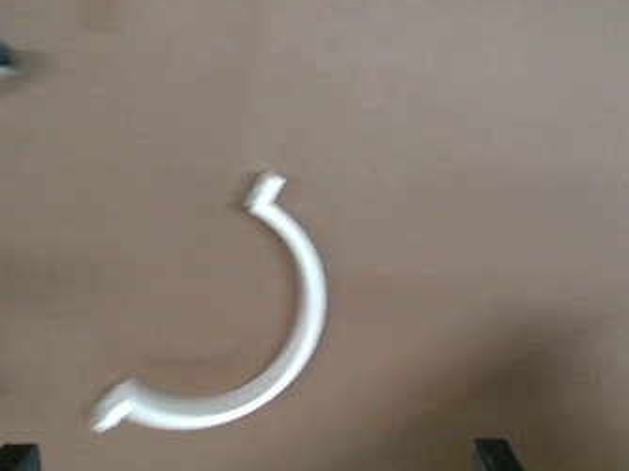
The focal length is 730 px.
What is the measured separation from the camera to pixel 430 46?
0.499 meters

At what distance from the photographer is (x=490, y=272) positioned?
0.551m

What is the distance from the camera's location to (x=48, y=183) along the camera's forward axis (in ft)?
1.478

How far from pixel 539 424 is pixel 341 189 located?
0.849 feet

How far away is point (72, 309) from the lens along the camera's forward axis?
0.472 metres

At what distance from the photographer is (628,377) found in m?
0.608

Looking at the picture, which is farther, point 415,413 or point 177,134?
point 415,413

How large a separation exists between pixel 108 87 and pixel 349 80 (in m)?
0.158

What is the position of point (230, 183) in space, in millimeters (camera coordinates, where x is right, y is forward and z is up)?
(-55, 482, 35)

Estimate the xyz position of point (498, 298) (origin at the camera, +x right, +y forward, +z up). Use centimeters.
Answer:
(13.9, 55.8, -4.7)

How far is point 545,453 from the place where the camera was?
601 millimetres

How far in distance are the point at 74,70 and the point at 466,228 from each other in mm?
292

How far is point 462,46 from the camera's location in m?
0.505

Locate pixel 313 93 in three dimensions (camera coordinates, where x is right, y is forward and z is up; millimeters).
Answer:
(-1, 483, 96)

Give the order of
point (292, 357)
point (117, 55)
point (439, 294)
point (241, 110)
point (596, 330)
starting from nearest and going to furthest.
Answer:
point (117, 55), point (241, 110), point (292, 357), point (439, 294), point (596, 330)

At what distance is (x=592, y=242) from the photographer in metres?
0.570

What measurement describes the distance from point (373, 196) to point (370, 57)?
9.6 cm

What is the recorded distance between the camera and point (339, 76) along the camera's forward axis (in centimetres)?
48.6

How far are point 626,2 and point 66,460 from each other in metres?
0.513

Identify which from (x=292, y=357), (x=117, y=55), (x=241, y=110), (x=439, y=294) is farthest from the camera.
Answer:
(x=439, y=294)

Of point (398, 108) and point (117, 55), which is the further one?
point (398, 108)

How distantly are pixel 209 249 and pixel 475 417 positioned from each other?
9.82 inches

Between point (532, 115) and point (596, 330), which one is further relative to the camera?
point (596, 330)
